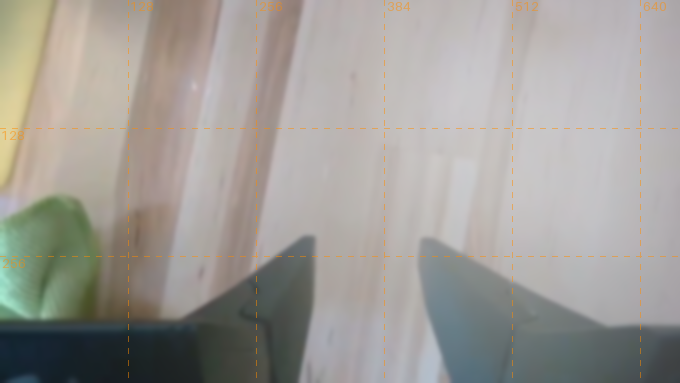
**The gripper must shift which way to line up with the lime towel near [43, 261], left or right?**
left

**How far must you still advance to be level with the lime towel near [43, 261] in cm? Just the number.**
4

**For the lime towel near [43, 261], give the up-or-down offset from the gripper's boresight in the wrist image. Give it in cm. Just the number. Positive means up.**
-3

